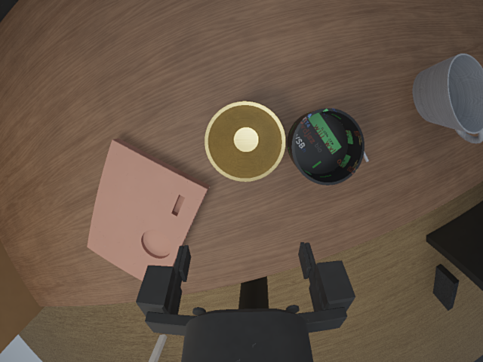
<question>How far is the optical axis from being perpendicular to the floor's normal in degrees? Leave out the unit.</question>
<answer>76</answer>
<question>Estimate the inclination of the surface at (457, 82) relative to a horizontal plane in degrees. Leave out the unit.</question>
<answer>83</answer>
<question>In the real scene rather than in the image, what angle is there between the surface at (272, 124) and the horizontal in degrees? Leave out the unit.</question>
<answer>62</answer>
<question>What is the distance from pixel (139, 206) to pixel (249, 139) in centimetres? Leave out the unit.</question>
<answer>16.6</answer>
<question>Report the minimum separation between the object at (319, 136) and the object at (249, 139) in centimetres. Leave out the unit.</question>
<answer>0.6</answer>
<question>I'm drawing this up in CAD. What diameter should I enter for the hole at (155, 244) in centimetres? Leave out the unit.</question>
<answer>4.6</answer>
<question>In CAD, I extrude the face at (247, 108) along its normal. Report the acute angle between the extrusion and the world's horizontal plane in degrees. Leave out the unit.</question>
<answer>26</answer>
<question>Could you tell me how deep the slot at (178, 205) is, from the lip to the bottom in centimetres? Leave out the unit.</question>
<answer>0.9</answer>
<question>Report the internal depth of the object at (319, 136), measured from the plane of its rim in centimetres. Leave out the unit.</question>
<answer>3.9</answer>
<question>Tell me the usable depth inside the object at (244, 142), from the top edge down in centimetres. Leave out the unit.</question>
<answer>3.6</answer>
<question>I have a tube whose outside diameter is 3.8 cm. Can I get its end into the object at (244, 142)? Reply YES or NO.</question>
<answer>YES</answer>
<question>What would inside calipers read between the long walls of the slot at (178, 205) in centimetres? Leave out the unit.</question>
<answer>0.9</answer>
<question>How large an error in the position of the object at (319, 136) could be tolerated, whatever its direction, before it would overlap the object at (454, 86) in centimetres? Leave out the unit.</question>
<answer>10.9</answer>
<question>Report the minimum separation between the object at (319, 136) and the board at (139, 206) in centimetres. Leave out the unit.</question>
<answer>10.4</answer>
